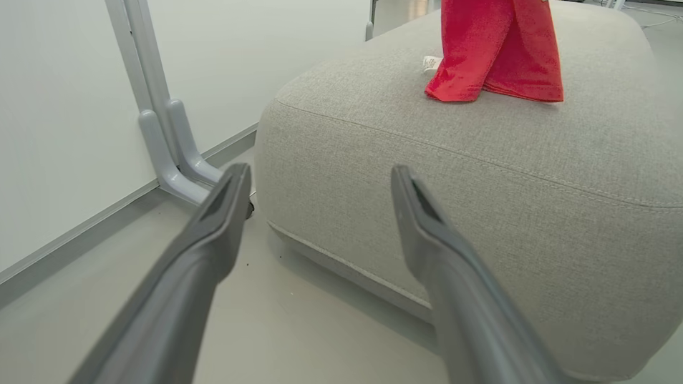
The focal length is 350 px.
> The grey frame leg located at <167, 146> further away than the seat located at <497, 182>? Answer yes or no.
Yes
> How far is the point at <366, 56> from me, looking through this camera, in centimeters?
About 56.3 cm
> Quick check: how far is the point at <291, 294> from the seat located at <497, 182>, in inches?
About 15.8 in
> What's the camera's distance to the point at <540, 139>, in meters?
About 0.379 m
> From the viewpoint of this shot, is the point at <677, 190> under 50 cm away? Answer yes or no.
Yes
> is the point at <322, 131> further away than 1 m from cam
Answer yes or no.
No
